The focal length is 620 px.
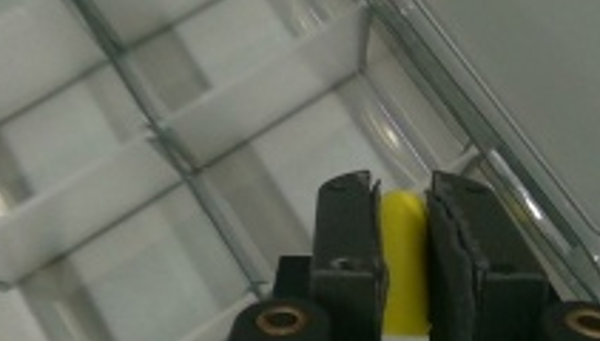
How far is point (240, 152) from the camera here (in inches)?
7.53

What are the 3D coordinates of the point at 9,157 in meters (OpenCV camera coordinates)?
(-0.089, -0.004, 0.195)

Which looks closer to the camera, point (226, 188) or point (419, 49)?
point (419, 49)

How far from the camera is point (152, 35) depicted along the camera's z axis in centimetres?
20.3

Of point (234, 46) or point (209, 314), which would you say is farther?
point (234, 46)

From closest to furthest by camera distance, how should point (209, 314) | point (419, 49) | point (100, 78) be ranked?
point (419, 49)
point (209, 314)
point (100, 78)

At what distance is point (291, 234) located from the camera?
0.18 meters

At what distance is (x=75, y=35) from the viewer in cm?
18.1

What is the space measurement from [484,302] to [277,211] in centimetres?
12.5

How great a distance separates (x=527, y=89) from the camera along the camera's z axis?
18.6 centimetres

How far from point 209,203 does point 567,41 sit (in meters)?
0.12

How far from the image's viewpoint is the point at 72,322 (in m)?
0.18

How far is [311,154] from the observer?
189mm

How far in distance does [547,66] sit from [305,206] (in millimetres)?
87

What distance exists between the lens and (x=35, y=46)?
0.18 m

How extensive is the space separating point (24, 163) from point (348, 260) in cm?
15.5

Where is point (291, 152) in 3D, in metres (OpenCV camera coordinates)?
(-0.002, -0.006, 0.190)

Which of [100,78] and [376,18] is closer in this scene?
[376,18]

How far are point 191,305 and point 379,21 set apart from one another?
0.314 feet

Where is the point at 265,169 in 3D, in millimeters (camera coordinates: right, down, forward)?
(-10, 0, 189)

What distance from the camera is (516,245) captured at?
0.07 meters

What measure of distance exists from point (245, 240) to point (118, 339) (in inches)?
1.81

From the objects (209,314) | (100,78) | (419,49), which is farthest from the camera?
(100,78)
